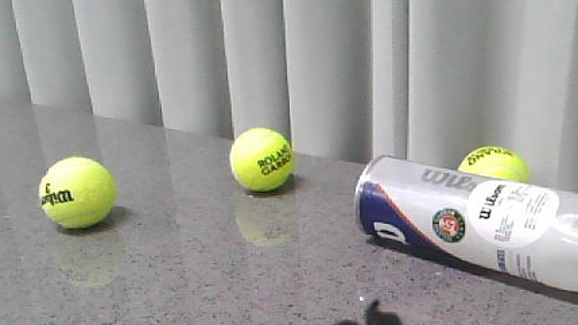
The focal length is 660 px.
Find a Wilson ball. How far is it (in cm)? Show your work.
Location: (77, 188)
Edges: (66, 158), (89, 226)
Span in the image = sqrt((89 - 66)**2 + (226 - 158)**2) = 72 px
Physical span ~ 6.7 cm
Distance = focal length * physical span / span in the image = 660 * 6.7 / 72 = 61.4 cm
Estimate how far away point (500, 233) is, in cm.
50.7
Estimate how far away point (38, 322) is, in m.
0.497
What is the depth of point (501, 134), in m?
0.715
